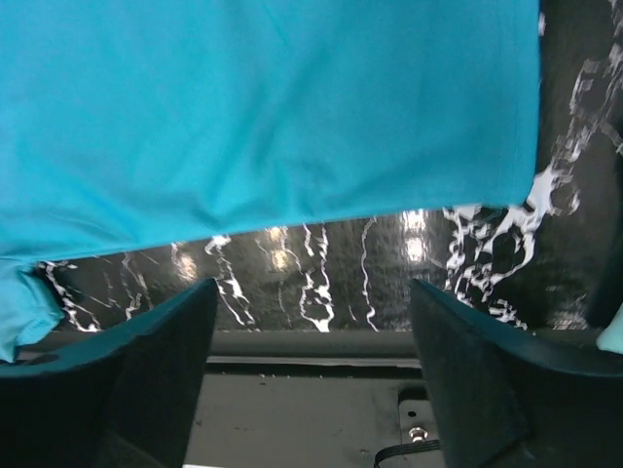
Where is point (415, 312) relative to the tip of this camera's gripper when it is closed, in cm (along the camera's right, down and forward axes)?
(3.8, 0.7, -1.2)

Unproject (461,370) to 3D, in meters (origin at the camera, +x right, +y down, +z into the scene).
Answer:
(0.036, 0.033, 0.094)

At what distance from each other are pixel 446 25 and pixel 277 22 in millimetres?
85

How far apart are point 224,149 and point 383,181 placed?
0.10 meters

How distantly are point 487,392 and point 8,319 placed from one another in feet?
1.32

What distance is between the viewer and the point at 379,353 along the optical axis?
28.1 centimetres

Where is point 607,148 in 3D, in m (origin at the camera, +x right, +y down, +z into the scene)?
(0.150, -0.046, 0.194)

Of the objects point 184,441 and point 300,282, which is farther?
point 300,282

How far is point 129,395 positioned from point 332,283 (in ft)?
0.62

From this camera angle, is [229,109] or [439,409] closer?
[439,409]

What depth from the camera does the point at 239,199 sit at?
0.801ft

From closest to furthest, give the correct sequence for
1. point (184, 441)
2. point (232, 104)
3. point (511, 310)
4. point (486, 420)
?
point (486, 420) → point (184, 441) → point (232, 104) → point (511, 310)

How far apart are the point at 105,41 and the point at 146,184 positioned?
8.6cm

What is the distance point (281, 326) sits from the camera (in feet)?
0.94

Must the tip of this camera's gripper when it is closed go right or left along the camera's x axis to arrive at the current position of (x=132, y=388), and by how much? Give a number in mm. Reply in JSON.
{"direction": "left", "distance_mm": 37}

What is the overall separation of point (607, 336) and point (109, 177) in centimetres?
33.0

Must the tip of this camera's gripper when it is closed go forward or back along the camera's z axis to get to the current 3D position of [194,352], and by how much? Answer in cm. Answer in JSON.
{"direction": "back", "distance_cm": 2.9}

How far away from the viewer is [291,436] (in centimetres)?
33.1

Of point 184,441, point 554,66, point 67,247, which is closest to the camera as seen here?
point 184,441

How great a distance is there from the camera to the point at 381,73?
0.20 metres

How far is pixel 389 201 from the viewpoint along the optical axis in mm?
225

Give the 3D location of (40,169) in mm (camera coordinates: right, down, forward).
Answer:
(-192, -48, 264)

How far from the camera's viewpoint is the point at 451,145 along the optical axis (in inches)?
8.07

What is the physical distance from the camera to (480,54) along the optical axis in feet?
0.61

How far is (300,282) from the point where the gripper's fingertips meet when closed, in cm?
11.8

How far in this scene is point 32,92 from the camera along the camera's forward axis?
23.9 centimetres
